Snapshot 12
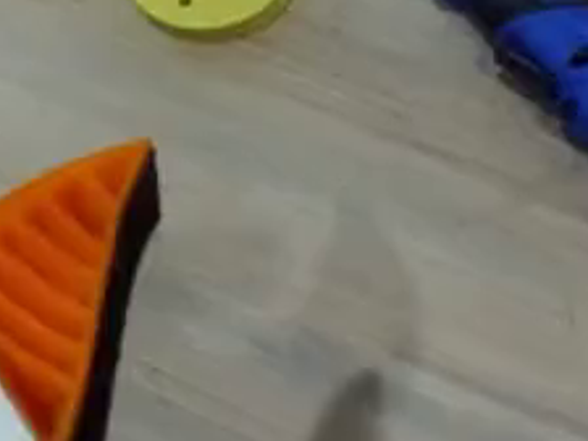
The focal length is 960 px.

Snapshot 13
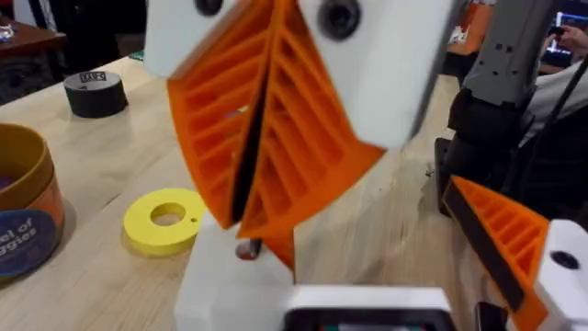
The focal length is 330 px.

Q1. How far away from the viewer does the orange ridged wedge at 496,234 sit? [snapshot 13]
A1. Approximately 185 mm.

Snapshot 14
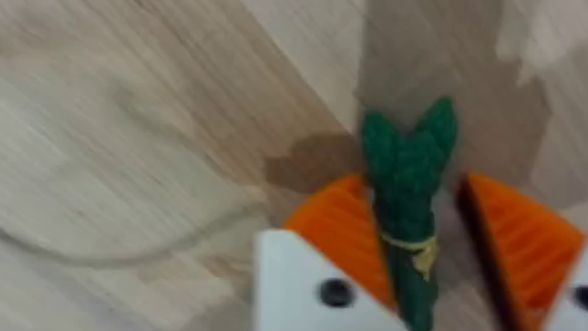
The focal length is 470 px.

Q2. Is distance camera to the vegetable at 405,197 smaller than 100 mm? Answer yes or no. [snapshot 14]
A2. no

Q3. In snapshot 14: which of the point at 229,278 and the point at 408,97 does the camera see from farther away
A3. I think the point at 229,278.

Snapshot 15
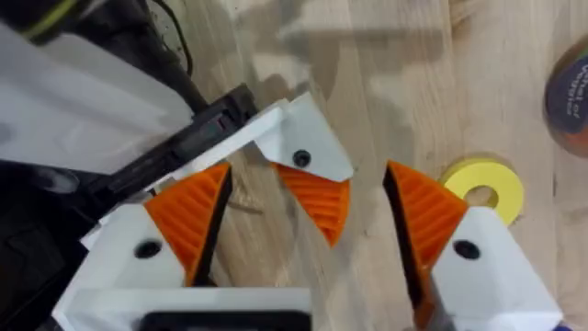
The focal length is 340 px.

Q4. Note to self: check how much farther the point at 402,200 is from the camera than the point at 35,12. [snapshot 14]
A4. It's 27 mm deeper.

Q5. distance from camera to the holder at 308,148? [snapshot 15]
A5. Approximately 191 mm.

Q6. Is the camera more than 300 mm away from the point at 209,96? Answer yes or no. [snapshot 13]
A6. no

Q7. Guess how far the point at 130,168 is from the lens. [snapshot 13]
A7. About 451 mm.

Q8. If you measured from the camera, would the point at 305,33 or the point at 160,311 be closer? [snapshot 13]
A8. The nearer one is the point at 305,33.

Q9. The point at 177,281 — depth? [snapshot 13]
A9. It's about 317 mm away.

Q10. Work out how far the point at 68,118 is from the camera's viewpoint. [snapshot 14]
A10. Around 182 mm.

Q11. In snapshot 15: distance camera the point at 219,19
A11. About 341 mm from the camera.

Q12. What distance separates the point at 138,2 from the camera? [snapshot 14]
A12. Somewhere near 167 mm.

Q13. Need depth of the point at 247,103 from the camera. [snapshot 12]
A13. Its depth is about 465 mm.

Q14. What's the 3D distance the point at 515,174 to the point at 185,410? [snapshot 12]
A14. roughly 181 mm

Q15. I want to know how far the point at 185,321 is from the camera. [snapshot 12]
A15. Roughly 439 mm.

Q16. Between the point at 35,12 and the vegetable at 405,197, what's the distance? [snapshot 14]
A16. Somewhere around 155 mm.

